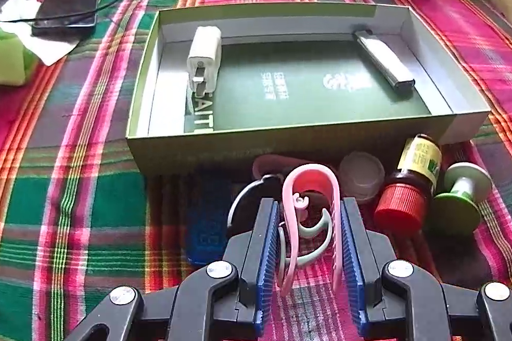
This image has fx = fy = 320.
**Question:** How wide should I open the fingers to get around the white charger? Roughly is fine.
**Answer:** 2 centimetres.

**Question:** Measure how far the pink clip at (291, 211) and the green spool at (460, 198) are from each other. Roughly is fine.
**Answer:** 10 centimetres.

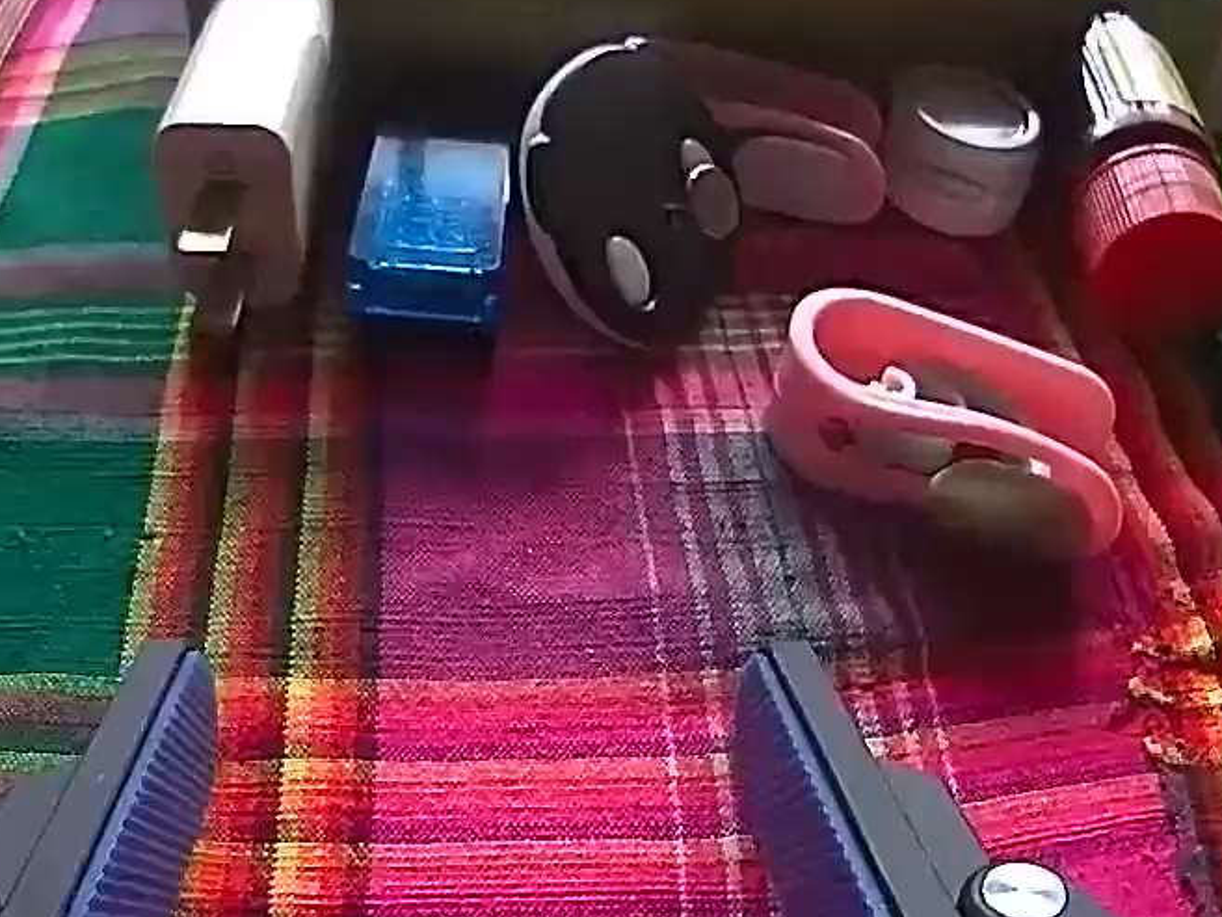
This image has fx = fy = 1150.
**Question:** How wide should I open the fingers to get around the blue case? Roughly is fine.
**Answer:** 2 centimetres.

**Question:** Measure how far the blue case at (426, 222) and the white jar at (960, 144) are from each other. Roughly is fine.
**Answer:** 9 centimetres.

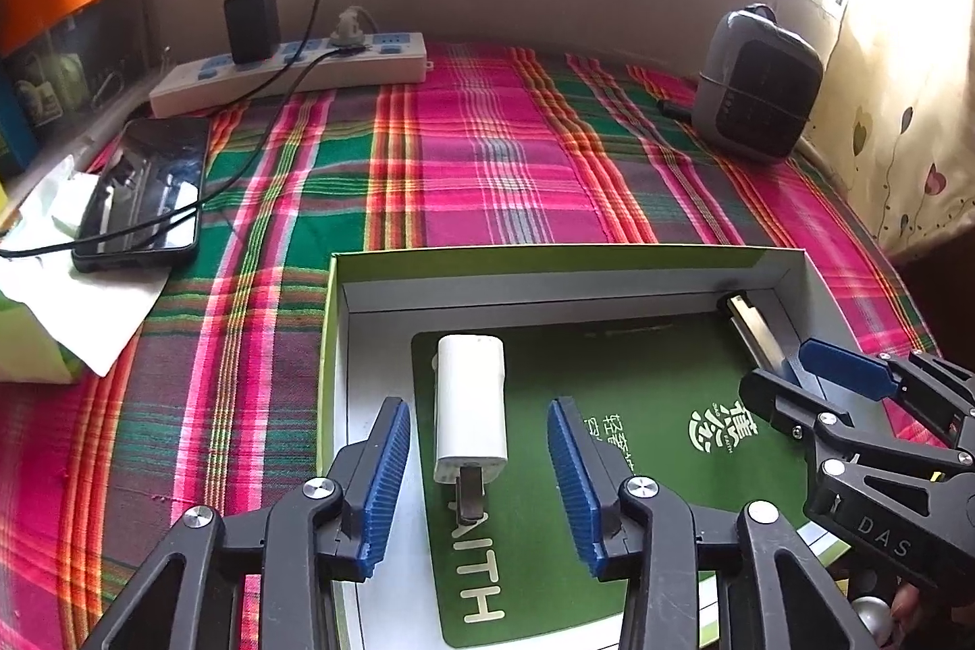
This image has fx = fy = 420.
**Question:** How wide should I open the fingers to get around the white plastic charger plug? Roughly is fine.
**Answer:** 2 centimetres.

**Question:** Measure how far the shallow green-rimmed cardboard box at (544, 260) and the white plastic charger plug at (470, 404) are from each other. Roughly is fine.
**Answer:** 7 centimetres.

